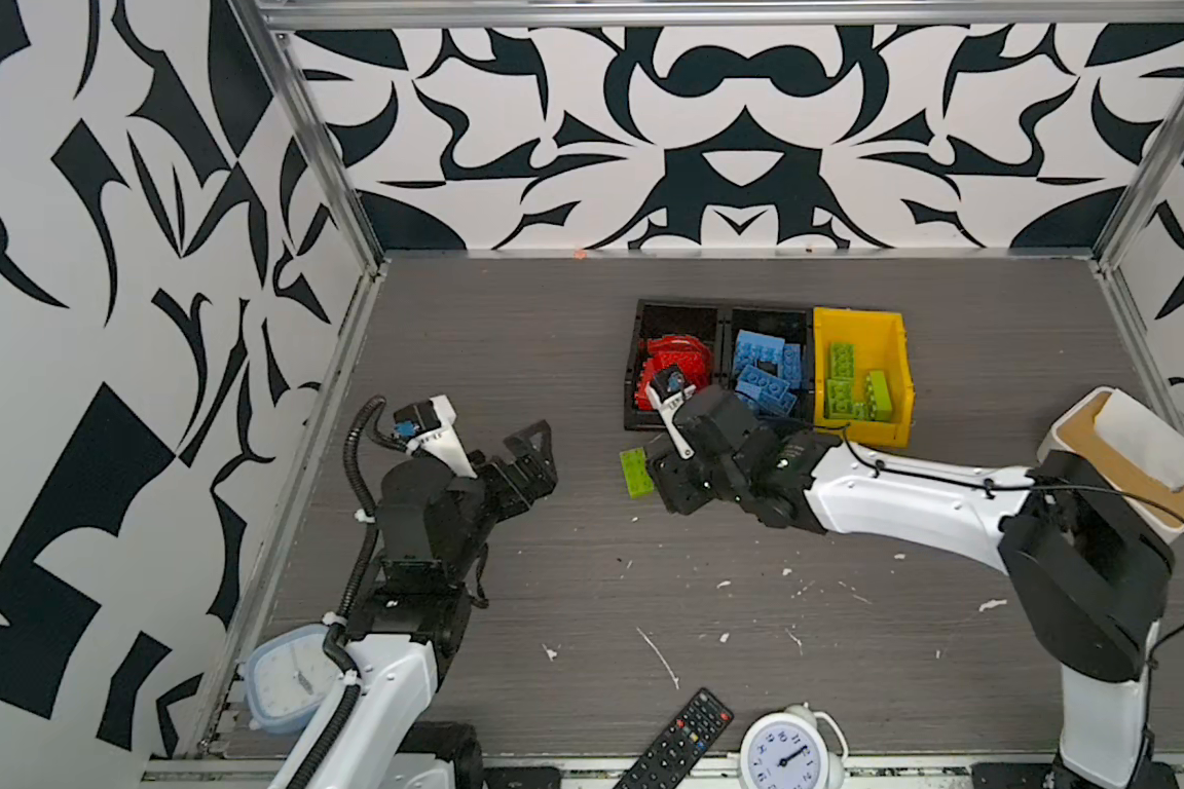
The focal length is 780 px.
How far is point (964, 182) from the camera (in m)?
1.204
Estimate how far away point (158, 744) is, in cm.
80.6
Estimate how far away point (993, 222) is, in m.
1.253
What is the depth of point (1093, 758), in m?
0.630
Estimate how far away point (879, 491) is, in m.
0.598
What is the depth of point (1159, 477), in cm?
94.1
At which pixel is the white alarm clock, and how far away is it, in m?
(790, 759), 0.758 m
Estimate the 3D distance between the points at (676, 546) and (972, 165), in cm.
71.2
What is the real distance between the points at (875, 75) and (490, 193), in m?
0.586
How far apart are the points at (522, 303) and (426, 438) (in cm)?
53.1
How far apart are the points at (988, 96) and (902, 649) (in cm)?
73.2
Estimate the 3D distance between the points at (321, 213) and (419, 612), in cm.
76.0
